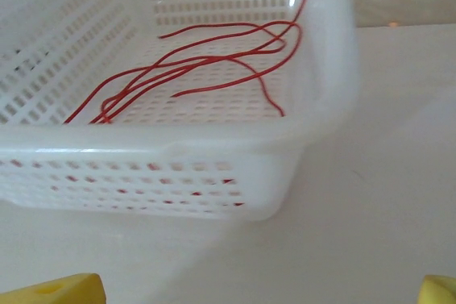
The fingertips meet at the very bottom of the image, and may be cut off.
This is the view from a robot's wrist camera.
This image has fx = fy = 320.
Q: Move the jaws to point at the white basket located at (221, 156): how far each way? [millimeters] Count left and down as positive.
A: [13, -31]
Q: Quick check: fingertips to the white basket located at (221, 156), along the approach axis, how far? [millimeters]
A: 29
